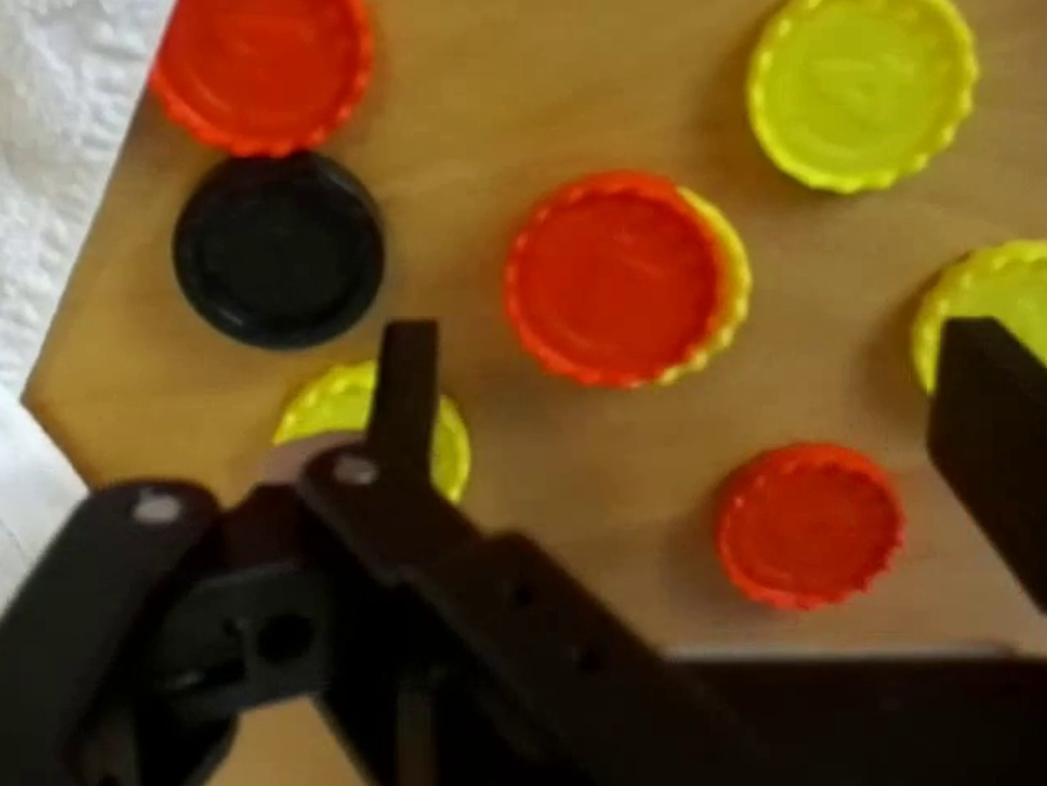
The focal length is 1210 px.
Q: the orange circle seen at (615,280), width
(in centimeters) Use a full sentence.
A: A grasp on the orange circle seen at (615,280) requires a jaw opening of about 3.3 cm.
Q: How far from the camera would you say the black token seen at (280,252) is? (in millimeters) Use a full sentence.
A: From the viewpoint of this photo, the black token seen at (280,252) is 181 mm away.
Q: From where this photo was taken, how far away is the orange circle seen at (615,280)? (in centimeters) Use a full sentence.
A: From the lens, the orange circle seen at (615,280) is about 18.3 cm away.
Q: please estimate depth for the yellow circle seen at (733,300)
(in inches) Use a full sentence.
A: The camera sees the yellow circle seen at (733,300) at a depth of 7.0 in.
